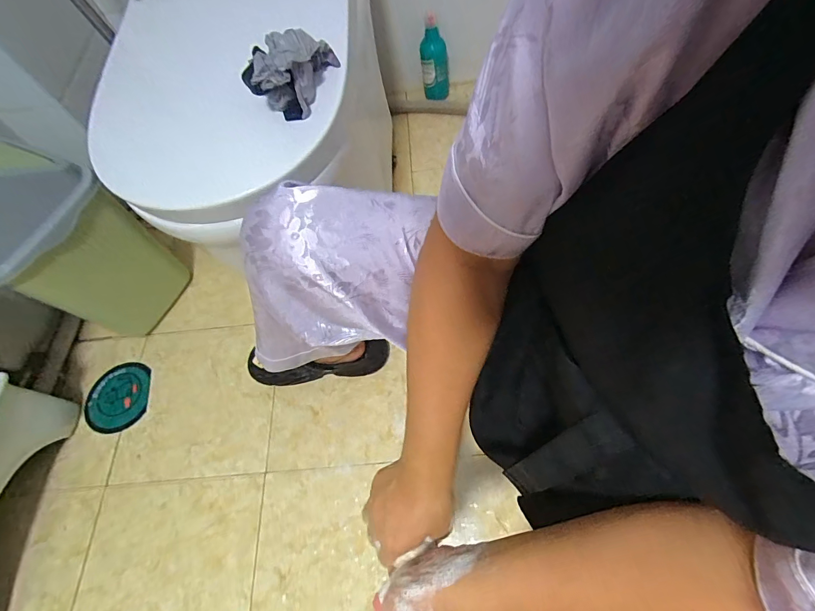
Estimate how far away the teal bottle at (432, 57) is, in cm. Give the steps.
Endpoints: (429, 14), (438, 101)
True span ≈ 23.4 cm
Span in the image = √((438 − 429)² + (101 − 14)²) = 87 px
Focal length ≈ 390 px
Distance from the camera = focal length × true span / span in the image = 390 × 23.4 / 87 = 104.9 cm
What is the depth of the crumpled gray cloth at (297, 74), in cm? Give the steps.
Endpoints: (320, 39), (275, 112)
True span ≈ 10.4 cm
Span in the image = √((320 − 275)² + (112 − 39)²) = 86 px
Distance from the camera = focal length × true span / span in the image = 390 × 10.4 / 86 = 47.2 cm
